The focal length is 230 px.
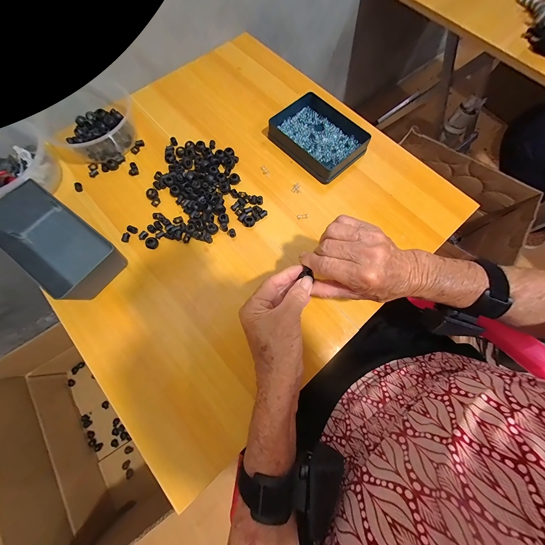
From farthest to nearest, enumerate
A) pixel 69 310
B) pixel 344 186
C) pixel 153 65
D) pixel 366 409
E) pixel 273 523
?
pixel 153 65 → pixel 344 186 → pixel 69 310 → pixel 366 409 → pixel 273 523

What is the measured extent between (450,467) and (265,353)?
0.172 meters

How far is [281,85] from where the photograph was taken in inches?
18.44

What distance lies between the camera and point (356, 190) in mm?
389

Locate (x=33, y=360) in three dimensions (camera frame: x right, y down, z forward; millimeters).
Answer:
(-689, 255, 675)

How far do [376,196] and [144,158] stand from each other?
15.90 inches

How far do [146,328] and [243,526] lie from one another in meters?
0.237

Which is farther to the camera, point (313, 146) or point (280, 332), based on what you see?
point (313, 146)

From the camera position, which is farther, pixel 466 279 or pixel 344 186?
pixel 344 186

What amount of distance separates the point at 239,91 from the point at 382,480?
62.9cm

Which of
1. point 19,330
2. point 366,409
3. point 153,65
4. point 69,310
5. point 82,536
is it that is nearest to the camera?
point 366,409

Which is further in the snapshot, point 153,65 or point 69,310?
point 153,65

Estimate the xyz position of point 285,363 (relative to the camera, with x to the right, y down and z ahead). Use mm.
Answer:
(12, 85, 217)

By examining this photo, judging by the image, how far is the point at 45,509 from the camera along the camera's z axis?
1.630 feet

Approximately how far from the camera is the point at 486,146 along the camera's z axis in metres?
1.102

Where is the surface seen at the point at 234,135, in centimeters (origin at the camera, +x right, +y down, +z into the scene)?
(-7.0, -25.2, 42.9)

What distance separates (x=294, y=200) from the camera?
384mm

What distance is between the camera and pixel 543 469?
16.4cm

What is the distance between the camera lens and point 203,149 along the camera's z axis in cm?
40.6

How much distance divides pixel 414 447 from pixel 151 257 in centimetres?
39.2

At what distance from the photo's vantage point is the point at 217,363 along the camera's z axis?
0.999 ft

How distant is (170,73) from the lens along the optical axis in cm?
48.1

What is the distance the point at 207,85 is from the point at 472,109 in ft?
2.812
